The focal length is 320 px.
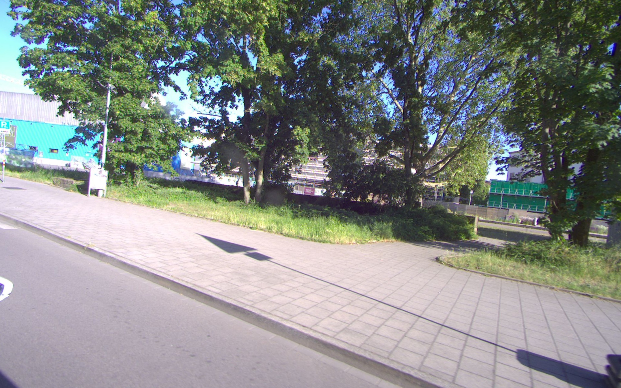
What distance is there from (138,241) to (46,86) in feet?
51.3

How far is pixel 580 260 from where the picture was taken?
8705 millimetres

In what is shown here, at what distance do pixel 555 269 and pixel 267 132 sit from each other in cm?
1289

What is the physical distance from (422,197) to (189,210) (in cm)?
1068

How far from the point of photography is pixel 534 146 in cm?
966

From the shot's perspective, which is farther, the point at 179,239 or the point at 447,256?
the point at 447,256

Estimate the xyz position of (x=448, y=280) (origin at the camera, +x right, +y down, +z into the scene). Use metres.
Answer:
(2.76, 1.52, 6.45)

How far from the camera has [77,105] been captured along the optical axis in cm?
1487

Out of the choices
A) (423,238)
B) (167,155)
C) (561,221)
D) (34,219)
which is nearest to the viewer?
(34,219)

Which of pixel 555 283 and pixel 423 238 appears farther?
pixel 423 238

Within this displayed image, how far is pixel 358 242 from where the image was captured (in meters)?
10.1

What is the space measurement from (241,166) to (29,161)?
3507 centimetres

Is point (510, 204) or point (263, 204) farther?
point (510, 204)

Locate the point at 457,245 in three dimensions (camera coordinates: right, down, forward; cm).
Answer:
(546, 156, 1197)

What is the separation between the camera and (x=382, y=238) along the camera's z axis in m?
11.1

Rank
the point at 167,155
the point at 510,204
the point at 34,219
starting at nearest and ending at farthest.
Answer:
the point at 34,219 → the point at 167,155 → the point at 510,204

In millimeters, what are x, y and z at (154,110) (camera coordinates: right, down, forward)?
(-6906, -3924, 14030)

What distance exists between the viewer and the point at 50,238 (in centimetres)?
674

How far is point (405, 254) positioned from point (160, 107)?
1441 cm

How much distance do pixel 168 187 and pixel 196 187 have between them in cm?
195

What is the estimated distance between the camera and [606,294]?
6475 mm

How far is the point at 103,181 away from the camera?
1479cm

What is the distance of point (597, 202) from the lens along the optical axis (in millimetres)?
8710
